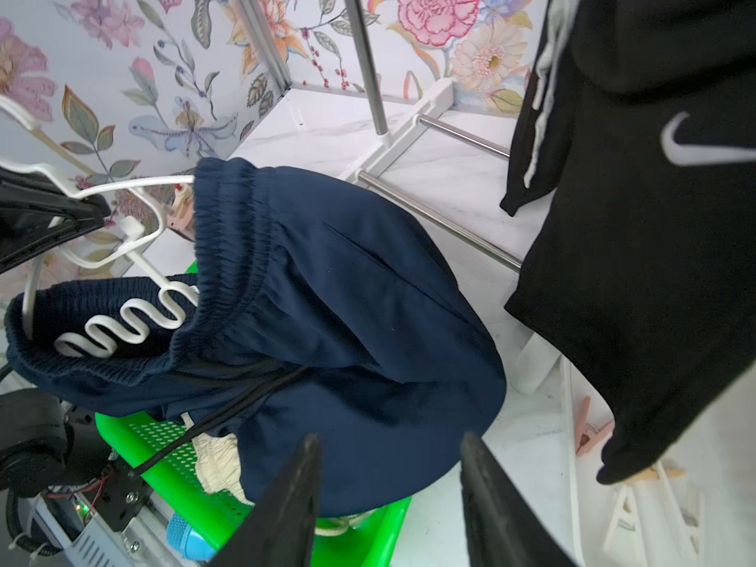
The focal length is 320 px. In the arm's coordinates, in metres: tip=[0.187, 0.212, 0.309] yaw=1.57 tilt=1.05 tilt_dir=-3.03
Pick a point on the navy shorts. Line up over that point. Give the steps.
Navy shorts: at (338, 304)
Where the gripper would land: (436, 478)
Offset right in the image ≈ -0.049 m
Offset up in the image ≈ 0.087 m
Image right, in the arm's axes = (cos(yaw), sin(yaw)) = (cos(1.57), sin(1.57)) = (0.001, 1.000)
Image up, in the arm's axes = (-sin(yaw), cos(yaw)) = (-1.000, 0.001)
Move = offset right × image right + offset up × image up = -0.049 × (0.001, 1.000) + 0.087 × (-1.000, 0.001) = (-0.087, -0.049) m
New position = tip + move = (0.187, 0.212) + (-0.087, -0.049) = (0.100, 0.163) m
Length of the move = √((-0.087)² + (-0.049)²) = 0.100 m
Lined up to begin with (within 0.02 m)? 0.100 ≥ 0.02, so no
